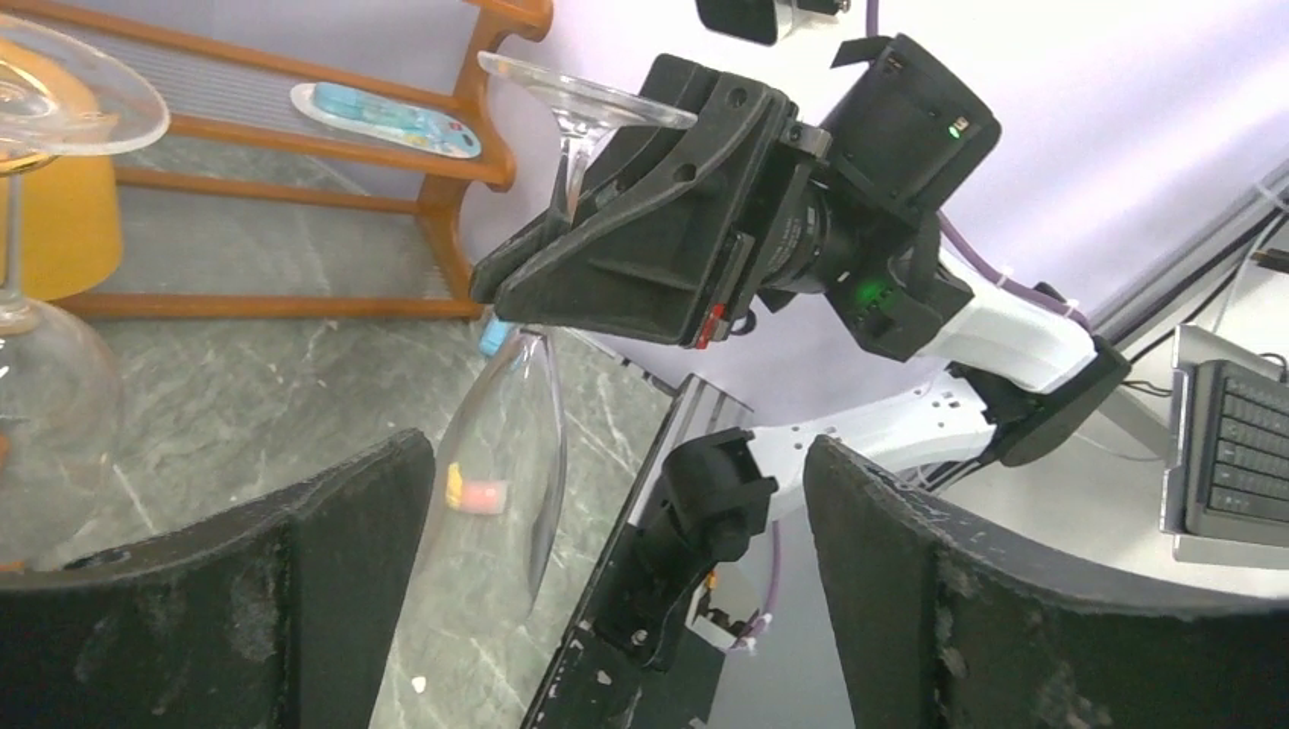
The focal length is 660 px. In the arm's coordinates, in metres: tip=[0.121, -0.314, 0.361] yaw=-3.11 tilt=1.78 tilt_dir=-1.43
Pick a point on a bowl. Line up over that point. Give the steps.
Bowl: pixel (509, 456)
Going straight down, the gripper lands: below the image
Error right in the image: about -0.007 m
Error up in the image: about 0.062 m
Image right, in the arm's axes = (cos(yaw), sin(yaw)) = (cos(-3.11), sin(-3.11)) = (-1.000, -0.032)
Image up, in the arm's axes = (-sin(yaw), cos(yaw)) = (0.032, -1.000)
Move = error right * image right + error up * image up = -0.007 * (-1.000, -0.032) + 0.062 * (0.032, -1.000) = (0.009, -0.062) m
New position = tip + move = (0.121, -0.314) + (0.009, -0.062) = (0.130, -0.376) m
Distance to move = sqrt(0.009^2 + (-0.062)^2) = 0.063 m
Lined up to begin with (within 0.02 m)? 0.063 >= 0.02, so no
